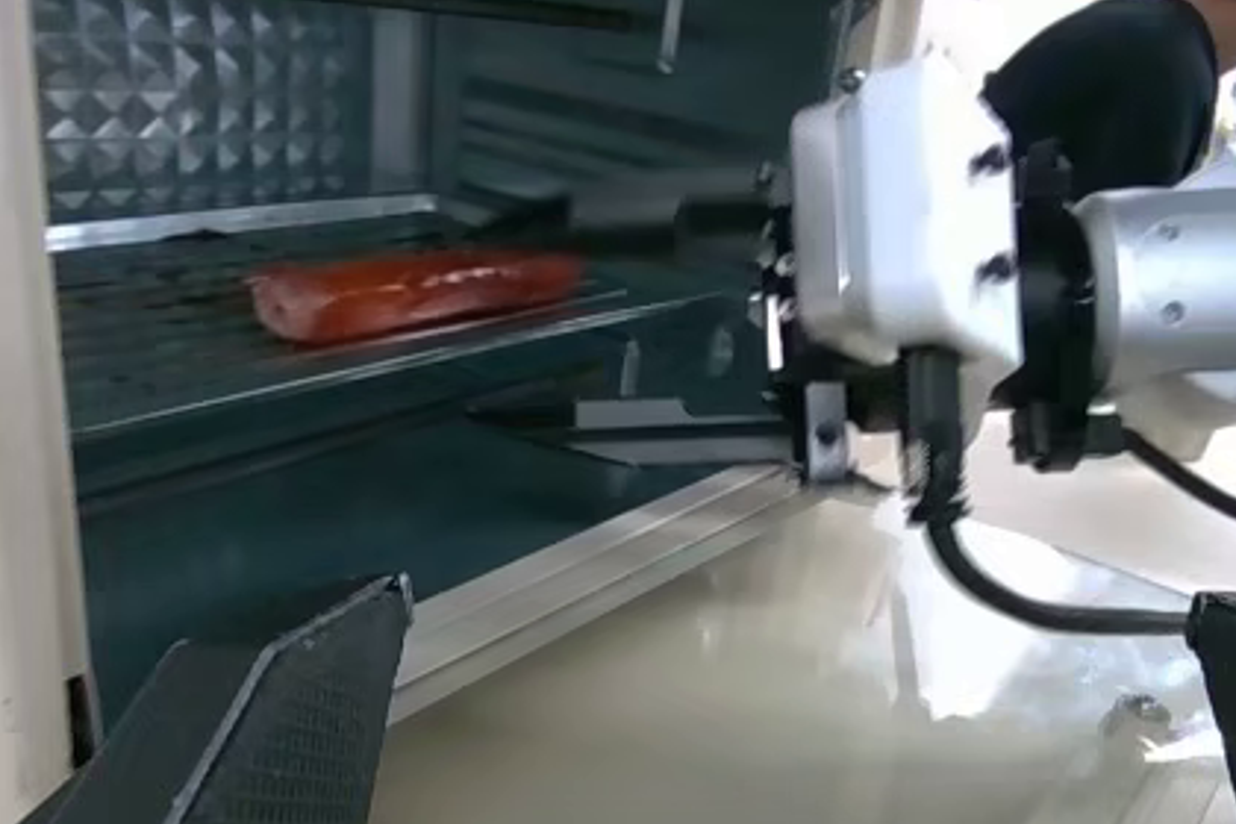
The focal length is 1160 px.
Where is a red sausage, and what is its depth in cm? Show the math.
Pixel: (351, 301)
Endpoints: (256, 312), (581, 274)
Size in pixels = √((581 − 256)² + (312 − 274)²) = 327 px
True size ≈ 9.9 cm
Depth = focal length × true size / size in pixels = 1160 × 9.9 / 327 = 35.1 cm
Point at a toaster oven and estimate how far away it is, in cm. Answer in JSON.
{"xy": [116, 75], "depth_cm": 37.2}
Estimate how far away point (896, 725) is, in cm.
31.9
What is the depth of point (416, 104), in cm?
45.5
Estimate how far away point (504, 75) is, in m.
0.45
